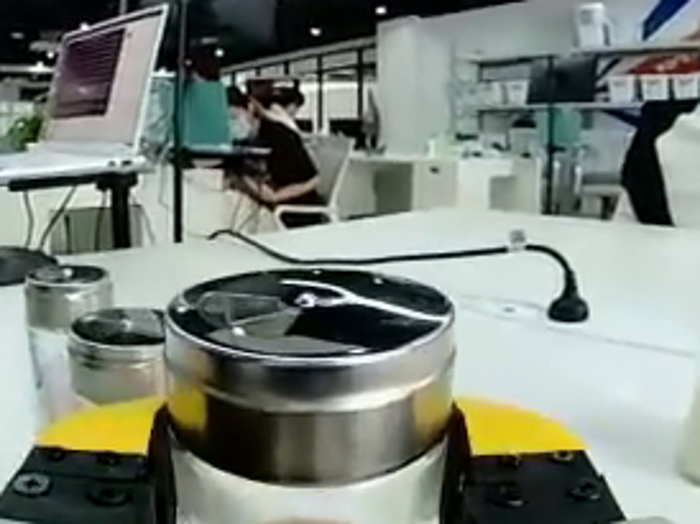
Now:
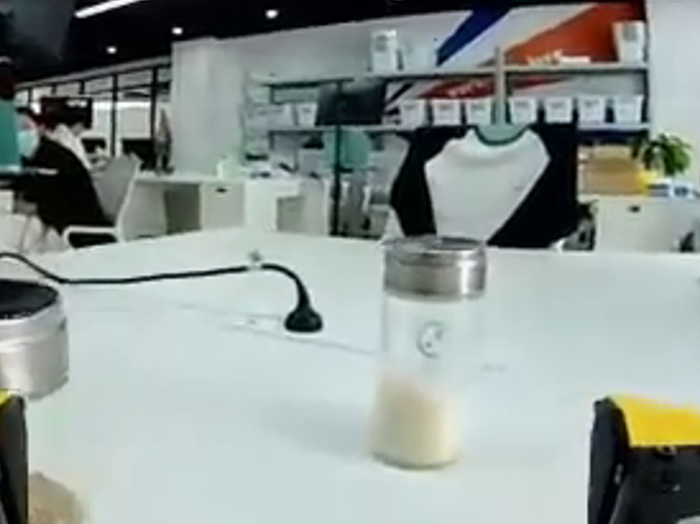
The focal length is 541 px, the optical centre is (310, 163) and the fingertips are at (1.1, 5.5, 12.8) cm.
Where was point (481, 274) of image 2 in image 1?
out of view
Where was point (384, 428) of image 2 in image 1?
[696, 438]
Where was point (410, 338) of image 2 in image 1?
out of view
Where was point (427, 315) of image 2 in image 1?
out of view
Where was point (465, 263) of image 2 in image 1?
out of view
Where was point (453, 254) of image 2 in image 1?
out of view
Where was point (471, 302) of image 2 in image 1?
out of view
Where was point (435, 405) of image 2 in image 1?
out of view
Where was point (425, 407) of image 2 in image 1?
out of view
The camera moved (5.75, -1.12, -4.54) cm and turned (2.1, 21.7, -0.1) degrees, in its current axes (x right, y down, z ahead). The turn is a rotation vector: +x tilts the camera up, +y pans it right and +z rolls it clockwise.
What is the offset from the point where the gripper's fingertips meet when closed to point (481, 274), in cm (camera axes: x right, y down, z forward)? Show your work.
Same point in image 1: out of view, so can't triangulate
Depth by eye ≈ 25.4 cm
Right of the camera ≈ 8.5 cm
Down from the camera ≈ 5.5 cm
From the fingertips = (right, down, depth) - fingertips = (8.5, 5.5, 25.4) - (1.1, 5.5, 12.8) = (7.4, 0.0, 12.6) cm
Would closing now pinch that exact spot? no
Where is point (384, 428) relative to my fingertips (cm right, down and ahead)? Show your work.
Same point in image 1: (696, 438)
Lens distortion: too large to triangulate
Depth by eye ≈ 26.4 cm
Right of the camera ≈ 4.0 cm
Down from the camera ≈ 14.2 cm
From the fingertips = (right, down, depth) - fingertips = (4.0, 14.2, 26.4) - (1.1, 5.5, 12.8) = (2.9, 8.7, 13.6) cm
Would closing now pinch that exact spot? no
